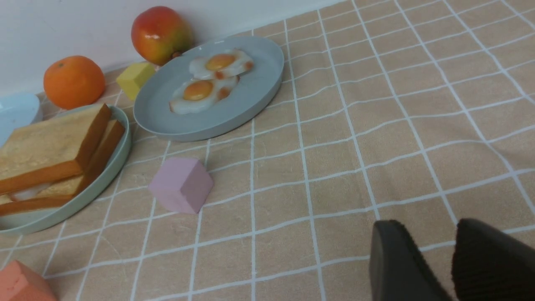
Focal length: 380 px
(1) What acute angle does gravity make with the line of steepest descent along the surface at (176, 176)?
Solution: 89 degrees
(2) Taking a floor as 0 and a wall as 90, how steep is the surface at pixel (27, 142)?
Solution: 8 degrees
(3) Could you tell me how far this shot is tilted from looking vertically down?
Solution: 49 degrees
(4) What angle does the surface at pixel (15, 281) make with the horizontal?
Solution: 1 degree
